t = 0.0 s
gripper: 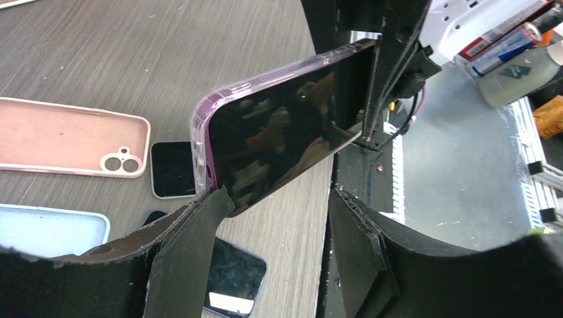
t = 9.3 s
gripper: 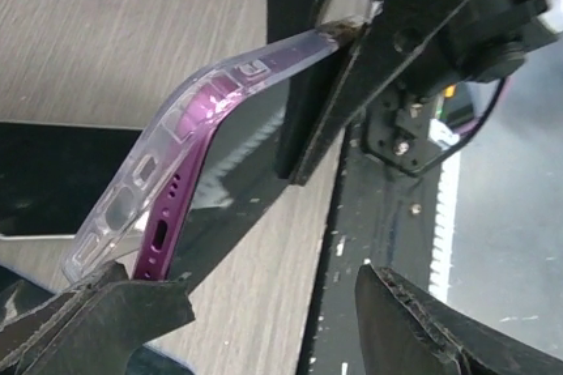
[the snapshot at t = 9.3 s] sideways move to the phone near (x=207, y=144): 0.9 cm to the left
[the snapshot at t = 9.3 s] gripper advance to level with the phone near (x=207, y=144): 1.9 cm
